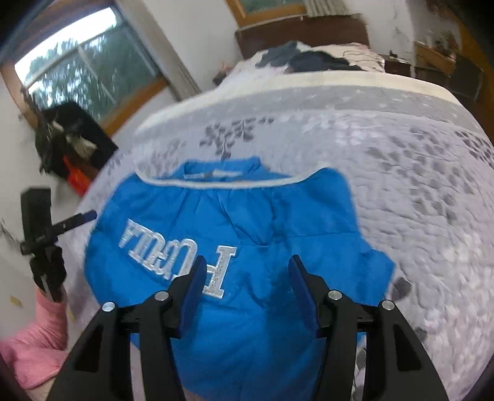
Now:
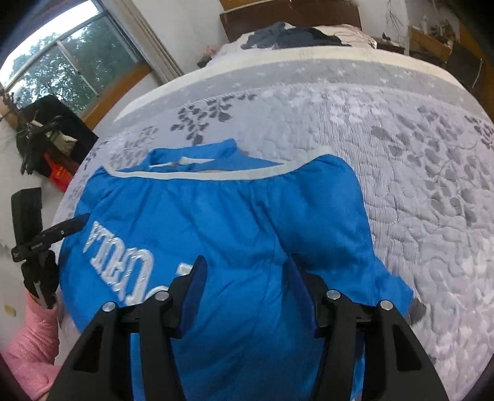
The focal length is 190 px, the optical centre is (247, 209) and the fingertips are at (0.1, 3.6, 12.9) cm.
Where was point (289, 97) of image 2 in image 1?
[302, 122]
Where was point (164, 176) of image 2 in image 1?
[202, 184]
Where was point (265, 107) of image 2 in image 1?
[282, 130]
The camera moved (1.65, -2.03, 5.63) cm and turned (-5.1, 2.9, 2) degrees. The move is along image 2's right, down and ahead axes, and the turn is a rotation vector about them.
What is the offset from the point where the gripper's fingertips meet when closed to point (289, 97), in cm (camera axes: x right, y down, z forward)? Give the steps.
Same point in image 1: (302, 122)
Lens distortion: too large to triangulate
Depth: about 26.5 cm
Right of the camera: about 6.8 cm
Down from the camera: about -18.3 cm
From the fingertips = (right, down, depth) - fingertips = (6.8, -18.3, 26.5) - (0.1, 3.6, 12.9) = (6.7, -21.9, 13.6) cm
Between the fingers? no
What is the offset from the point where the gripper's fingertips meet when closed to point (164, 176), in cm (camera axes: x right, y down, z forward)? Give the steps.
Same point in image 1: (202, 184)
Lens distortion: too large to triangulate
Depth: about 19.8 cm
Right of the camera: about -9.4 cm
Down from the camera: about -3.8 cm
From the fingertips = (right, down, depth) - fingertips = (-9.4, -3.8, 19.8) - (0.1, 3.6, 12.9) = (-9.5, -7.4, 6.9) cm
Between the fingers? no
